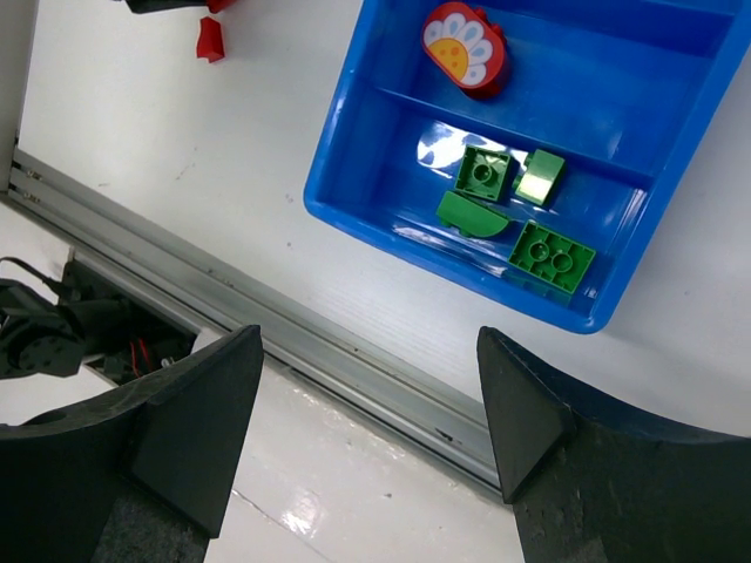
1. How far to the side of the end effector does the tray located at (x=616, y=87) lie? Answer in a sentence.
Measured left/right from the fingertips, the tray located at (x=616, y=87) sits 6.0 inches to the right.
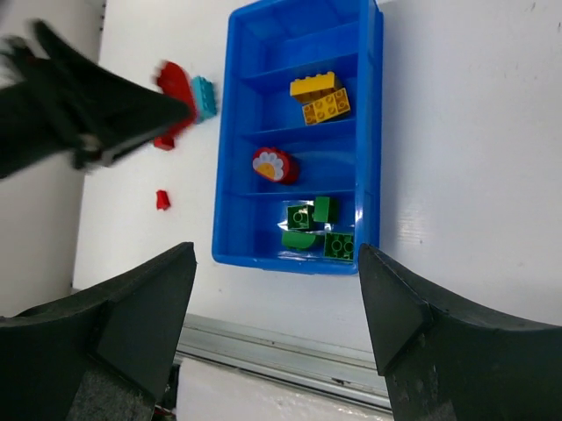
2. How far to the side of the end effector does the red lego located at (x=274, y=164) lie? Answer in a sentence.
Measured left/right from the fingertips, the red lego located at (x=274, y=164) sits 0.6 inches to the left.
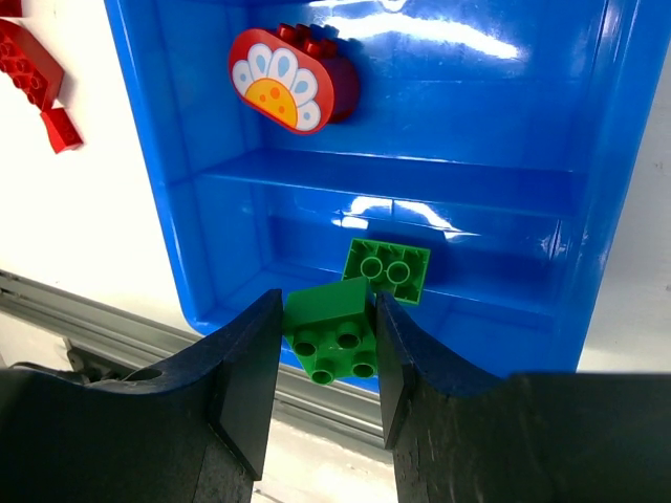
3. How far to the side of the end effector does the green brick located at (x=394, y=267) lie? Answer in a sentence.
Measured left/right from the fingertips, the green brick located at (x=394, y=267) sits 1.3 inches to the right.
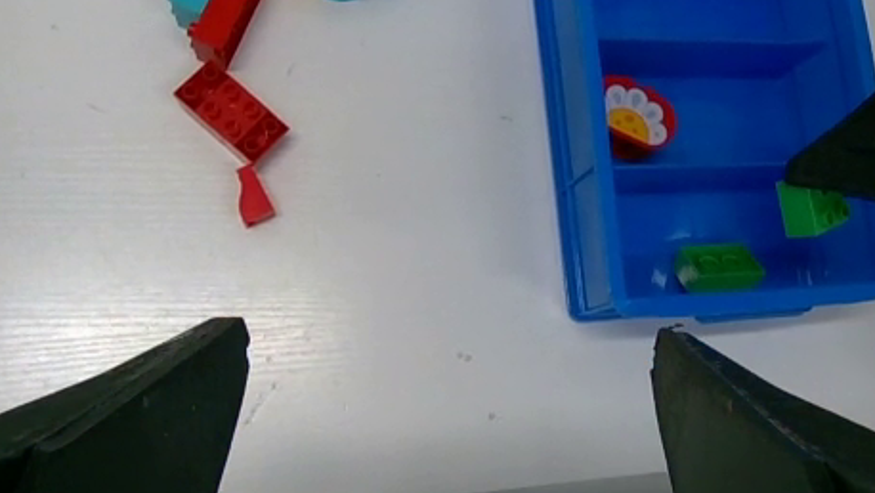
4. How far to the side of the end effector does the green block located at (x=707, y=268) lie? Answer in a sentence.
Measured left/right from the fingertips, the green block located at (x=707, y=268) sits 6.0 inches to the right.
